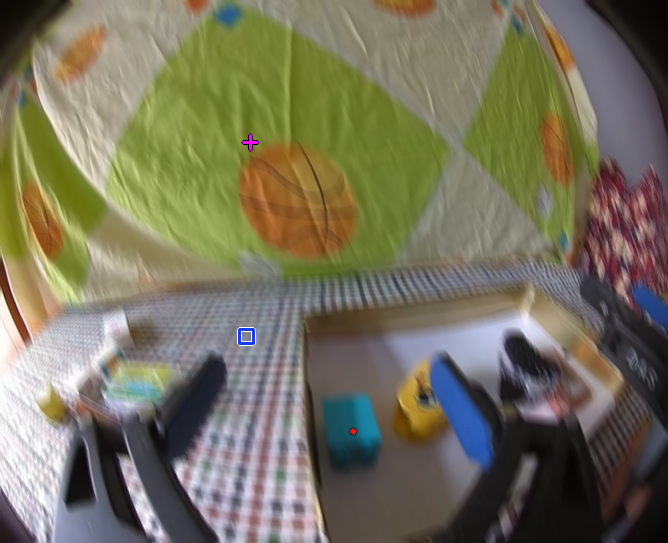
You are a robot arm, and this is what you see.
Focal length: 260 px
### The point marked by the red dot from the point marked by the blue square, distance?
18.7 cm

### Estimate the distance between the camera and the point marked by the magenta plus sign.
27.5 cm

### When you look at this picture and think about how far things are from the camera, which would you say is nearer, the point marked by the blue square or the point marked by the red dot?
The point marked by the red dot

